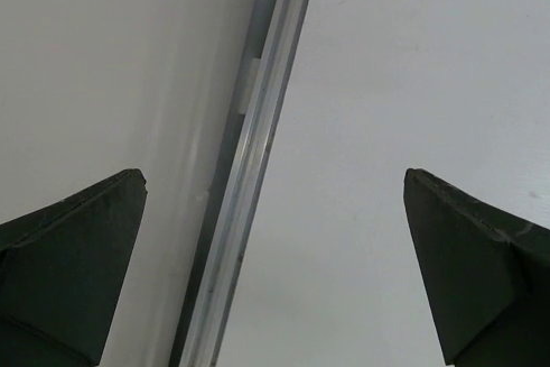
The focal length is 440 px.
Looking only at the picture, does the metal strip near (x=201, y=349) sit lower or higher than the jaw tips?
In the picture, the metal strip near (x=201, y=349) appears lower than the jaw tips.
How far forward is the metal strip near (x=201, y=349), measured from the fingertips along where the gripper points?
Looks like 2.9 cm.
